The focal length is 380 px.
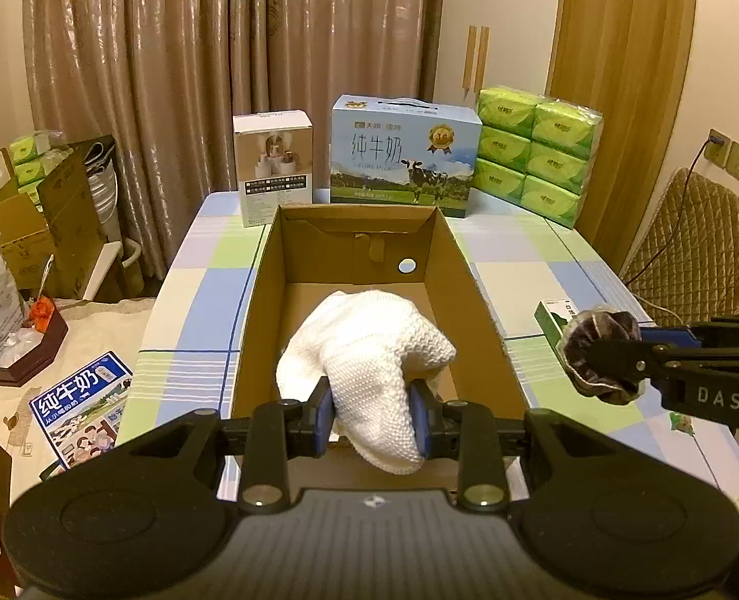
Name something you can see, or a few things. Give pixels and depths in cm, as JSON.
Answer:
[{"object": "white knitted cloth", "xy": [369, 357], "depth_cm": 13.5}, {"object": "cow", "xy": [429, 179], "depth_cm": 69.1}, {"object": "white product box", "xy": [273, 167], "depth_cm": 60.9}, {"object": "cardboard box", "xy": [257, 296], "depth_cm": 34.6}]

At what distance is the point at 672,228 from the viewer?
79.8 centimetres

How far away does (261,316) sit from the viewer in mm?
365

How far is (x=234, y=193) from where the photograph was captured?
2.527ft

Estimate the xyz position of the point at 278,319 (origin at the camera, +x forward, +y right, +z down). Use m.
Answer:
(0.469, -0.114, 0.024)

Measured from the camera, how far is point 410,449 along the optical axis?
12.5 centimetres

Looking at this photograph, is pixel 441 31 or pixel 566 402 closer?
pixel 566 402

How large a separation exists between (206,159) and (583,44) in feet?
4.694

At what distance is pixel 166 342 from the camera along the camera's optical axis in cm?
44.8

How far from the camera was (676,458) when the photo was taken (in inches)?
12.93

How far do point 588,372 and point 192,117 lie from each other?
1.618m

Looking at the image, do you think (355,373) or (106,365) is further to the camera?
(106,365)

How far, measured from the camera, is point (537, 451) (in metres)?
0.078

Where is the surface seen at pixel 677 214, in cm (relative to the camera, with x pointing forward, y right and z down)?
(77.4, 85.2, -23.4)

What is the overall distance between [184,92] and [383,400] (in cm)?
162.2

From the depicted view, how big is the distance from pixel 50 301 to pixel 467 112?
44.67 inches

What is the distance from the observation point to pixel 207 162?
4.710ft

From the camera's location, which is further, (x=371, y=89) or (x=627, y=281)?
(x=371, y=89)
